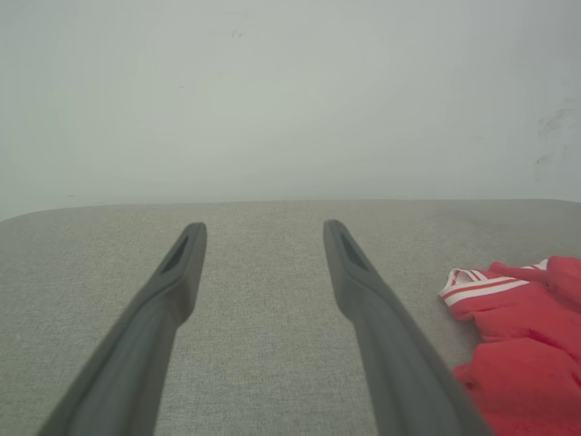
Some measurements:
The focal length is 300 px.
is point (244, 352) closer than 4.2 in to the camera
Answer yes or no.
No
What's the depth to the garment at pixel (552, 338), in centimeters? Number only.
20.1
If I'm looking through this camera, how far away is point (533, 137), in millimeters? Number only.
705
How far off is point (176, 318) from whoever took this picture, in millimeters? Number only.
78
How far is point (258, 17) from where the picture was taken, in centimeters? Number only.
50.5
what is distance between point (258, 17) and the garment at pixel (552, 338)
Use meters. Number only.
0.581
